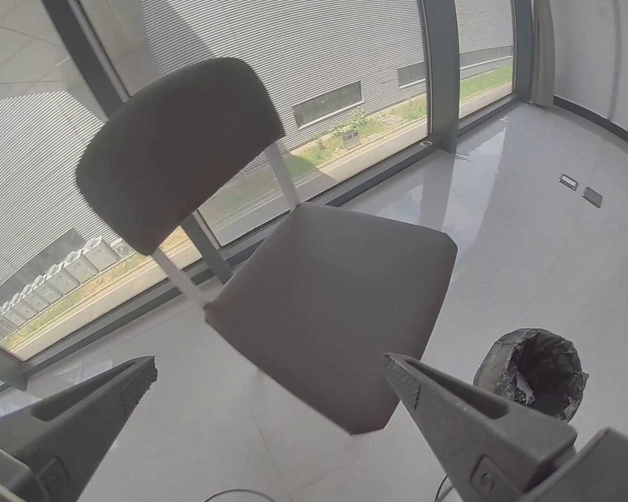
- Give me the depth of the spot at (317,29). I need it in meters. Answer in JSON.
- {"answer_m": 0.760}
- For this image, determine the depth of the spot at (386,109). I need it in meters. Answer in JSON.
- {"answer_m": 1.166}
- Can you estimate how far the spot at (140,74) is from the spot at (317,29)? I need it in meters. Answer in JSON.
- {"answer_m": 0.688}
